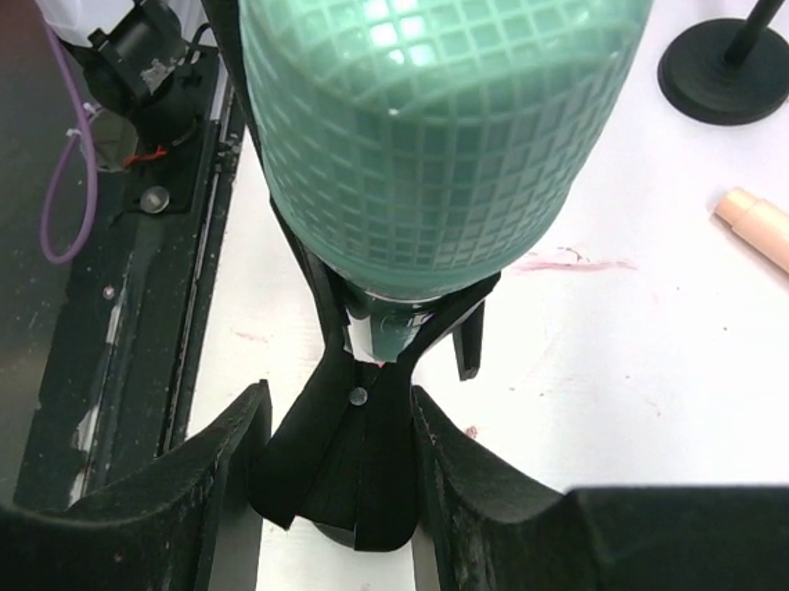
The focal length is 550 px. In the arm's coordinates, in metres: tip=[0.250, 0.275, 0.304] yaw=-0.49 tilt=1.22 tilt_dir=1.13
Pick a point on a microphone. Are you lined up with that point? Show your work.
Microphone: at (429, 122)
Going straight down, the gripper lands at: (401, 479)
Offset right in the image ~ 0.028 m
Offset up in the image ~ 0.018 m
Image right, in the arm's axes = (cos(yaw), sin(yaw)) = (cos(-0.49), sin(-0.49)) = (0.882, -0.471)
Image up, in the arm's axes = (-sin(yaw), cos(yaw)) = (0.471, 0.882)
Move = offset right * image right + offset up * image up = 0.028 * (0.882, -0.471) + 0.018 * (0.471, 0.882) = (0.033, 0.003) m
Target = tip + move = (0.250, 0.275) + (0.033, 0.003) = (0.283, 0.278) m
Length of the move = sqrt(0.033**2 + 0.003**2) = 0.033 m
Lined up (within 0.02 m)? 0.033 >= 0.02, so no
